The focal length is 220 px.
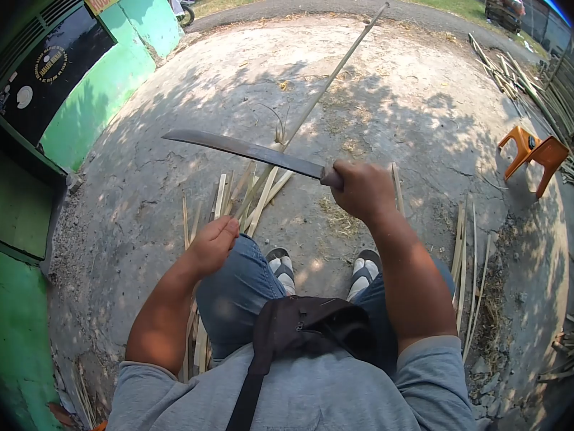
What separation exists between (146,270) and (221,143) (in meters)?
0.792

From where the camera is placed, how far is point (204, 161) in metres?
1.036

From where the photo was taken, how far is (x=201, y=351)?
662 mm

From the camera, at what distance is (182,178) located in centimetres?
100.2

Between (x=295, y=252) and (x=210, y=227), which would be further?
(x=295, y=252)

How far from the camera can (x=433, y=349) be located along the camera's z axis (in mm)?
214

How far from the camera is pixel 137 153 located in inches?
44.02

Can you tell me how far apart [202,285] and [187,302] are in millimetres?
104

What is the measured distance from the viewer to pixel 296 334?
0.291m

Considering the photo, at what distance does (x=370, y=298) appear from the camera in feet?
1.323

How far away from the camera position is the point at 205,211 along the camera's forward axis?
90.4 centimetres

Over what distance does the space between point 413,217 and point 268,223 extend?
591 millimetres

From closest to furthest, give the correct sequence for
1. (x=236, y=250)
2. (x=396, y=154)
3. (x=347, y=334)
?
(x=347, y=334)
(x=236, y=250)
(x=396, y=154)

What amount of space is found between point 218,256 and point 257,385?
0.187m

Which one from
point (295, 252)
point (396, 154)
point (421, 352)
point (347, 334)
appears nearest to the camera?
point (421, 352)

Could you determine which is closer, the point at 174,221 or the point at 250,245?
the point at 250,245

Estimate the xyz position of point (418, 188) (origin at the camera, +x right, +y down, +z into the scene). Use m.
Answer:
(0.571, -0.119, 0.831)

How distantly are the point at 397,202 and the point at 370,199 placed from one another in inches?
23.59

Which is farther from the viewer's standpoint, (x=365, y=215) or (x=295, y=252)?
(x=295, y=252)

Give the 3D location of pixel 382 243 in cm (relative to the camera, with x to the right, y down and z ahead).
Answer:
(14.5, 4.2, 31.3)

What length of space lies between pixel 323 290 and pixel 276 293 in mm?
346

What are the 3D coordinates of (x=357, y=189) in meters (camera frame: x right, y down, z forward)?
(0.108, -0.041, 0.325)

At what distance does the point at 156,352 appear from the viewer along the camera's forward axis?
232 millimetres
